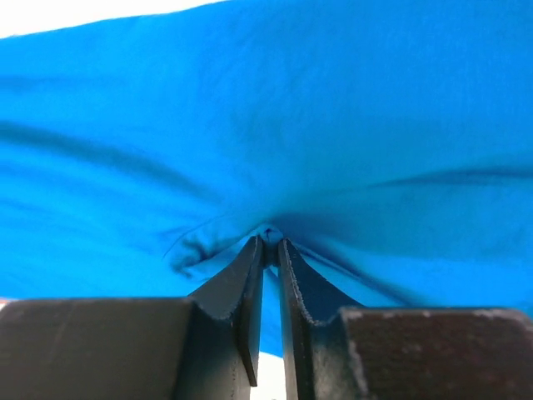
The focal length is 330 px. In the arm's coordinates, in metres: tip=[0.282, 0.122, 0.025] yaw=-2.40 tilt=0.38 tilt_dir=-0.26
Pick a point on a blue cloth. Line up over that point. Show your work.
Blue cloth: at (270, 237)
Spot straight below the gripper: (272, 238)
Error right in the image ≈ -0.001 m
Error up in the image ≈ 0.000 m
Image right, in the arm's axes = (cos(yaw), sin(yaw)) = (cos(-2.40), sin(-2.40)) = (-0.737, -0.675)
Image up, in the arm's axes = (-sin(yaw), cos(yaw)) = (0.675, -0.737)
Move = error right · image right + error up · image up = -0.001 · (-0.737, -0.675) + 0.000 · (0.675, -0.737) = (0.001, 0.001) m
Goal = tip + move = (0.282, 0.122) + (0.001, 0.001) = (0.283, 0.123) m
Distance to move = √(0.001² + 0.001²) = 0.001 m
Lined up before moving (within 0.02 m)? 0.001 < 0.02, so yes
